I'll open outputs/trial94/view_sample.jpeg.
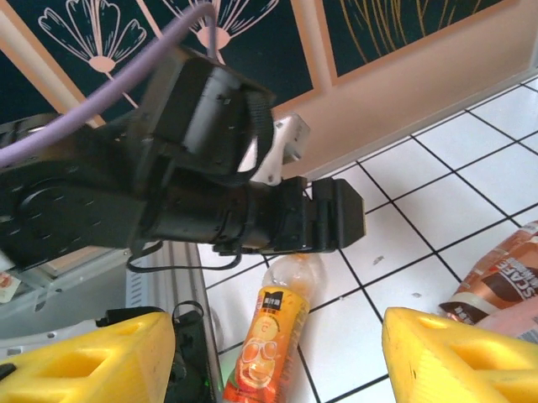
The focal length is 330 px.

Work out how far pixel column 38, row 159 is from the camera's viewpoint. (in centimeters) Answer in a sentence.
I'd estimate 15.1 centimetres.
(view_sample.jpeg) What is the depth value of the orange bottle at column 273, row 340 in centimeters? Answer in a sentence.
The orange bottle at column 273, row 340 sits about 34.1 centimetres away.
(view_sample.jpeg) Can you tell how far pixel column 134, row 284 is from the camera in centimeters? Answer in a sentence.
I'd say 53.4 centimetres.
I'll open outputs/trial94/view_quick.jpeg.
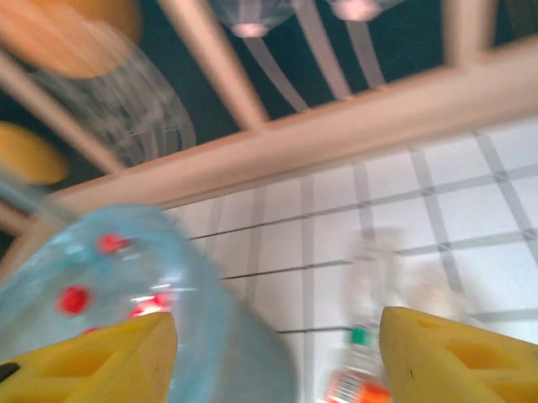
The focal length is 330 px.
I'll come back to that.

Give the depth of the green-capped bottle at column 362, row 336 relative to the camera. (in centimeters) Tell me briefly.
39.7 centimetres from the camera.
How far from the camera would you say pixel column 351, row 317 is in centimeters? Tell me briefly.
Roughly 45.7 centimetres.
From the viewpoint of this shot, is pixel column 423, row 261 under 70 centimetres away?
yes
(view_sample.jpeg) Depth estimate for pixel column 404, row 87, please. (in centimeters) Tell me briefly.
Around 57.5 centimetres.
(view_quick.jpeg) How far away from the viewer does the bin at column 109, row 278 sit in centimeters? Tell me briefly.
Depth: 35.9 centimetres.
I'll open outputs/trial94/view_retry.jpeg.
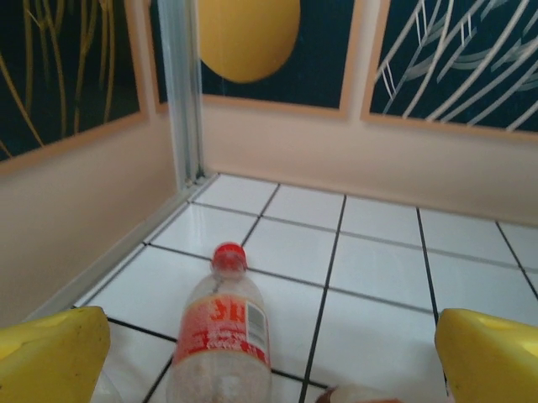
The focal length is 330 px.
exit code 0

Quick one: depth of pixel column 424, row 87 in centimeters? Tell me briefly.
Close to 43.1 centimetres.
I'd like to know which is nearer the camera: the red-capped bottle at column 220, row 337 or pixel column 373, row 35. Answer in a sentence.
It's the red-capped bottle at column 220, row 337.
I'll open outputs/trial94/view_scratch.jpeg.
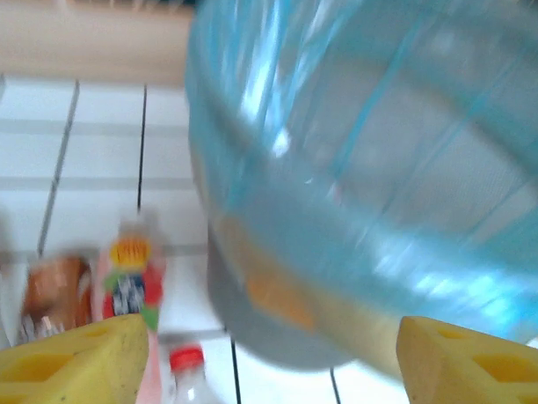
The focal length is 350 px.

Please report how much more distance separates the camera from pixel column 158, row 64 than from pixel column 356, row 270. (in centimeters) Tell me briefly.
Something like 45.8 centimetres.
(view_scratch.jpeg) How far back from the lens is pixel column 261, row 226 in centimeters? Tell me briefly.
Somewhere near 13.4 centimetres.
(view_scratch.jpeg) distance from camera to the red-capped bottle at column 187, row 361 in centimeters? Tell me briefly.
Depth: 30.2 centimetres.
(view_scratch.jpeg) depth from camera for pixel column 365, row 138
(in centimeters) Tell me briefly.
About 37.1 centimetres from the camera.
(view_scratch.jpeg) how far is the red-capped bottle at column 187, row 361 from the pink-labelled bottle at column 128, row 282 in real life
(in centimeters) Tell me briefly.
Estimated: 8.7 centimetres.
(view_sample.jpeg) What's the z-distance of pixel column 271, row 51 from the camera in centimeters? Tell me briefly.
Somewhere near 47.8 centimetres.
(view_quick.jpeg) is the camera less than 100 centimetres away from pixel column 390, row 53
yes
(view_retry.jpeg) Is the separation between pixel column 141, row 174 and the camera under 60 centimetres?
yes
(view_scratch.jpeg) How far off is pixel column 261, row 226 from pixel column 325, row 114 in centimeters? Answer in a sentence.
They're about 25.3 centimetres apart.
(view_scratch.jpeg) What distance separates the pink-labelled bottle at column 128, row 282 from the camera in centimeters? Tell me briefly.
30.8 centimetres, roughly.
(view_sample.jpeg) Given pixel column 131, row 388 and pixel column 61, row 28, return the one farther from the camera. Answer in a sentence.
Pixel column 61, row 28 is farther.
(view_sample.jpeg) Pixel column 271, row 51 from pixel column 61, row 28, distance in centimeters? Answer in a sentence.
I get 26.6 centimetres.
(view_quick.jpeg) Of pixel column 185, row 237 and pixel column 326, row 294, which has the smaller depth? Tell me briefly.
pixel column 185, row 237
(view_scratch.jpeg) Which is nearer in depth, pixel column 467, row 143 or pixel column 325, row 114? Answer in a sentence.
I'd say pixel column 467, row 143.
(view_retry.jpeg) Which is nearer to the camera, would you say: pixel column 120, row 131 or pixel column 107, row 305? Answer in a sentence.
Pixel column 107, row 305 is closer.
